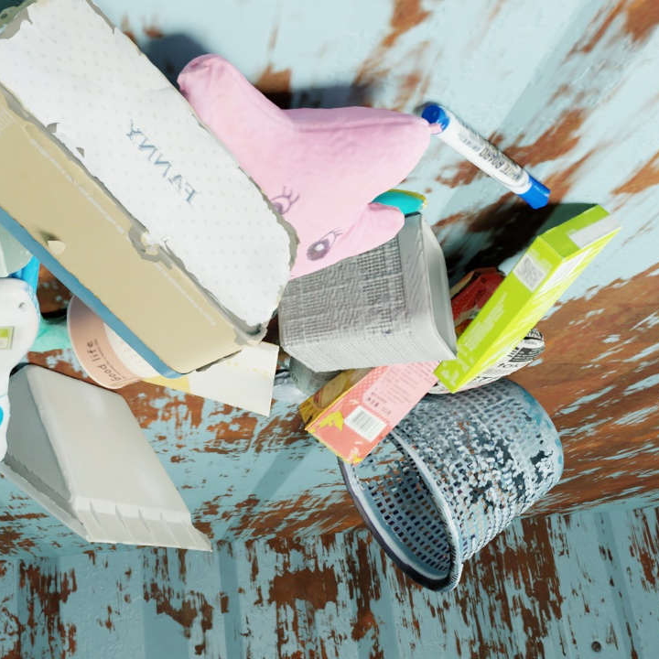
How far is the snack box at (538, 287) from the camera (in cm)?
62.9
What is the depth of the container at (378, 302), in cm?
62.4
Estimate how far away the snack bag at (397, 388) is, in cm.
72.1
